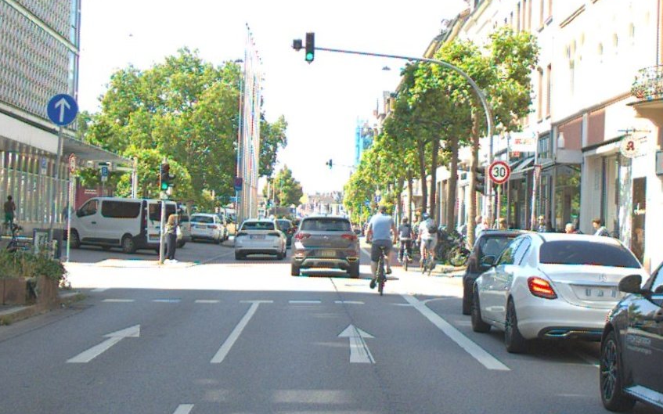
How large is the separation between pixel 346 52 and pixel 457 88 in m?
8.21

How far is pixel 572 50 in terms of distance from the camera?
2039 inches

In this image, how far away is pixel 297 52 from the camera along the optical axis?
37.6 m

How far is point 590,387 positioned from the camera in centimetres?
1203

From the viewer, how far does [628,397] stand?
10.6 m

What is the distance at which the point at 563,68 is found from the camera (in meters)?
53.3

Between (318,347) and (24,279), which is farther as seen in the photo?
(24,279)

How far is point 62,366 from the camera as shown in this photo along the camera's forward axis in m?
13.0

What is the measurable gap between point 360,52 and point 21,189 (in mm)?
26487

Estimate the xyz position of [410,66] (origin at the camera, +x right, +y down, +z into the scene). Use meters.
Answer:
(2.78, -4.67, 44.24)

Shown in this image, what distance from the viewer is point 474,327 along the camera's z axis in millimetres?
18773

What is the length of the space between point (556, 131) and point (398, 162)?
23956 mm

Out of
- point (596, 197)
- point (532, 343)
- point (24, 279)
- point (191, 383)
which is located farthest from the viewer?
point (596, 197)

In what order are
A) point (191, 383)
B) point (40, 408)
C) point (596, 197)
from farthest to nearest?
point (596, 197), point (191, 383), point (40, 408)

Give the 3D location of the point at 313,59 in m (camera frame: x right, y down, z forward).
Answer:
(-0.54, -4.16, 37.57)

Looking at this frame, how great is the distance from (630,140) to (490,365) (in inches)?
1034

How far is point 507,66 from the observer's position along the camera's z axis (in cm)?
4055

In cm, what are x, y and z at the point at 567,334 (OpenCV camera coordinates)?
(271, 140, 1448)

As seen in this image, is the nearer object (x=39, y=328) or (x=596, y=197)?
(x=39, y=328)

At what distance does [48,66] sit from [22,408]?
5117cm

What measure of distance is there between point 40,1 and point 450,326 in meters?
43.1

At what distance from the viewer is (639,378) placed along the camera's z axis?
1029 centimetres
